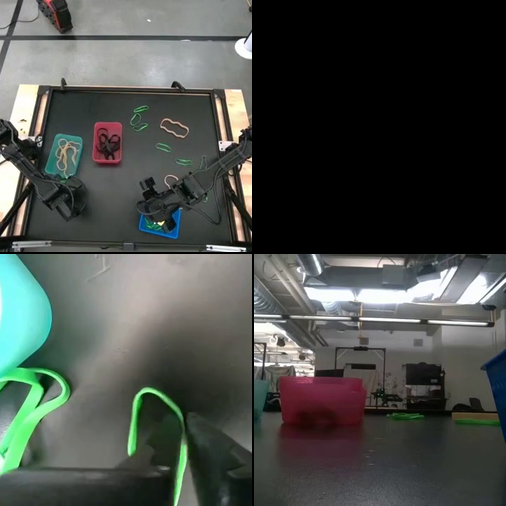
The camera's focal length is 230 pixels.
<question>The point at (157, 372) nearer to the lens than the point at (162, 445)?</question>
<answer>No.</answer>
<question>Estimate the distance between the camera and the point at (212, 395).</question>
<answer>10.2 cm.</answer>
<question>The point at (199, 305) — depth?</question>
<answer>9.7 cm.</answer>
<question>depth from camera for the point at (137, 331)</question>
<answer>10.3 cm.</answer>
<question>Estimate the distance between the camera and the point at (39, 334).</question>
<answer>9.7 cm.</answer>
